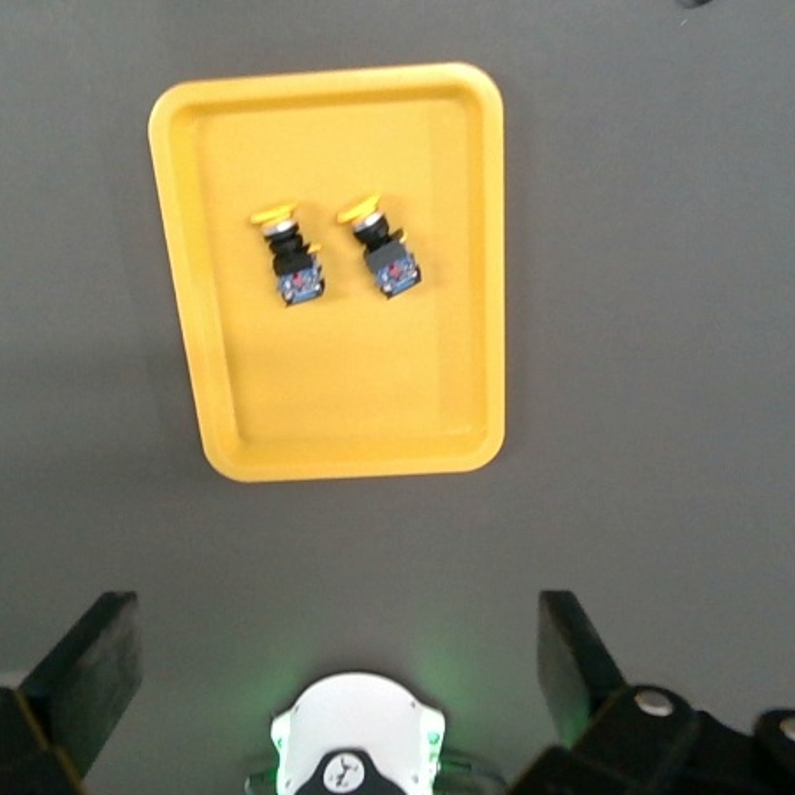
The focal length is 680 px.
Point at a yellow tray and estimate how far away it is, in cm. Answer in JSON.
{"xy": [349, 382], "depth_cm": 60.9}
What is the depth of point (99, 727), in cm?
13.1
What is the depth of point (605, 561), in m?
0.670
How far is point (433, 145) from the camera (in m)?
0.535
